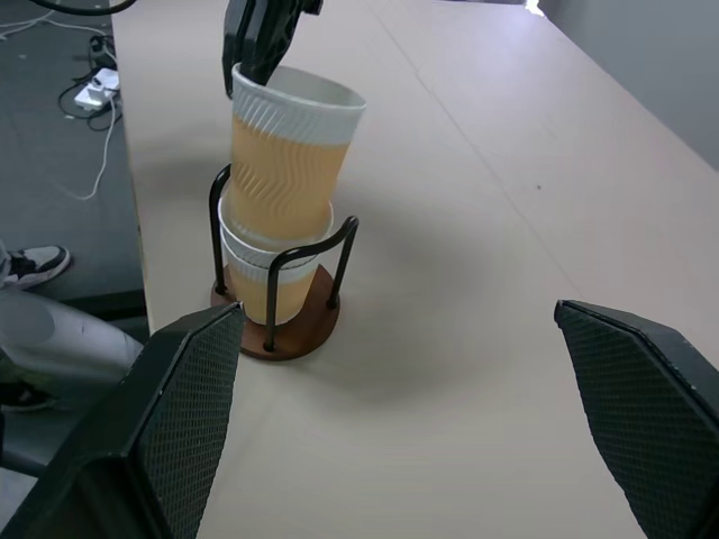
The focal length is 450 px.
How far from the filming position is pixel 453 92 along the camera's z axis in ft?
2.062

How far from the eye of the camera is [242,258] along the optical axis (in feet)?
0.899

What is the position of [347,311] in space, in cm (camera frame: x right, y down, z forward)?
(-0.7, 3.3, 37.4)

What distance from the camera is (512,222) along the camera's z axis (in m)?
0.487

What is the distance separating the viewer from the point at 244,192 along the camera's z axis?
0.248 meters

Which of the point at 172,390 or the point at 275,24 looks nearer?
the point at 172,390

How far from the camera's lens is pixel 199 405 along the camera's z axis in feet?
0.247

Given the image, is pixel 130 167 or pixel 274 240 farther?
pixel 130 167

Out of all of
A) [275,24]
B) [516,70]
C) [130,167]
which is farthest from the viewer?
[516,70]

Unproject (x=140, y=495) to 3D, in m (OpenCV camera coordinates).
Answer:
(-0.028, 0.030, 0.058)

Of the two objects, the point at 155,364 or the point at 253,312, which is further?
the point at 253,312

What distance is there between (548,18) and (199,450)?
108.5 centimetres

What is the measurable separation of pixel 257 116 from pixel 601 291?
1.299 ft

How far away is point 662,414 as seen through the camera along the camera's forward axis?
0.224 feet

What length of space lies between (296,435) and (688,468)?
0.897 feet

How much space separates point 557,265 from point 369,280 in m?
0.210

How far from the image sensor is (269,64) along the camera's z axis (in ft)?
0.762

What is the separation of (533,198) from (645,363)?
487 millimetres

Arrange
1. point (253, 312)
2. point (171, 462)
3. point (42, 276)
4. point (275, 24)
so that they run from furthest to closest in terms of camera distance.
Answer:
point (42, 276), point (253, 312), point (275, 24), point (171, 462)

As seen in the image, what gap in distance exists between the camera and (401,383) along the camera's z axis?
0.347 metres

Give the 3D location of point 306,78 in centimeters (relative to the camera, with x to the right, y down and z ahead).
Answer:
(-2.8, -11.0, 24.8)

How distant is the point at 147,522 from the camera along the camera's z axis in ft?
0.199

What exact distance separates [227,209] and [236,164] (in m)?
0.036
